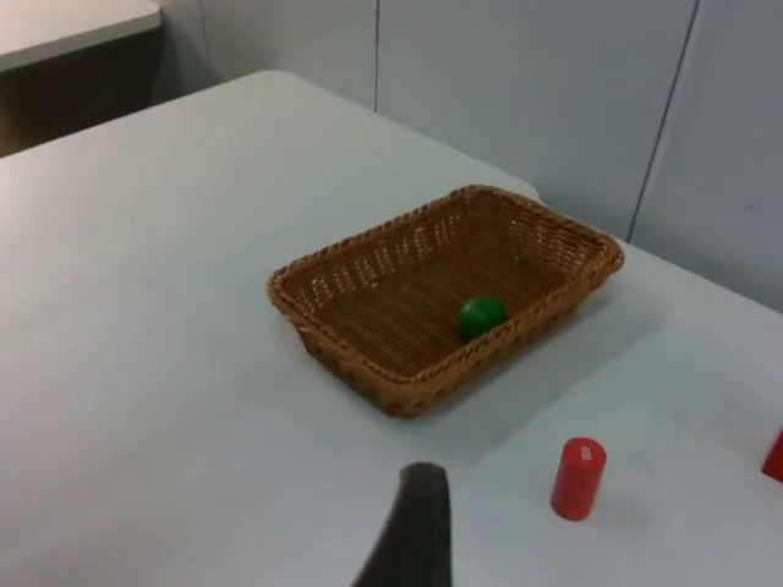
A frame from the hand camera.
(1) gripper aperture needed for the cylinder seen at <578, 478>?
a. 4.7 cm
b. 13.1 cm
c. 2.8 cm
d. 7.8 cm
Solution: c
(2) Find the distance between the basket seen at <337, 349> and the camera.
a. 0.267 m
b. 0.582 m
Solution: b
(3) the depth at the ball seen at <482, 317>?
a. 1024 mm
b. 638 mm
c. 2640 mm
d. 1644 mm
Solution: b
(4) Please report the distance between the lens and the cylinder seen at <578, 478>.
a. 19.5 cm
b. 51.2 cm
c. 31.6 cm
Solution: b
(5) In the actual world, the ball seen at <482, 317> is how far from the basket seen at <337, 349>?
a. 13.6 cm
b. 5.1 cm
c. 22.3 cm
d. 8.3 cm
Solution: a
